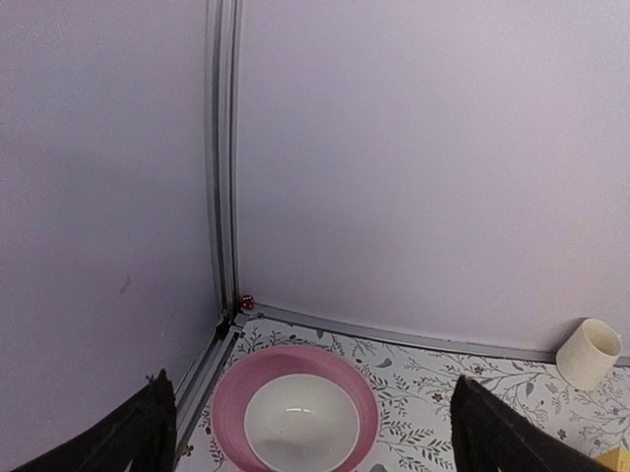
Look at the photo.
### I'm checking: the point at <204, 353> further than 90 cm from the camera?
no

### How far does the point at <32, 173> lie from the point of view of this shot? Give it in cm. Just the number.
15.7

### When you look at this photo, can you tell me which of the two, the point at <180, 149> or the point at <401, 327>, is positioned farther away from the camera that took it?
point at <401, 327>

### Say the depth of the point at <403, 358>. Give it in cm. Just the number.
46.1

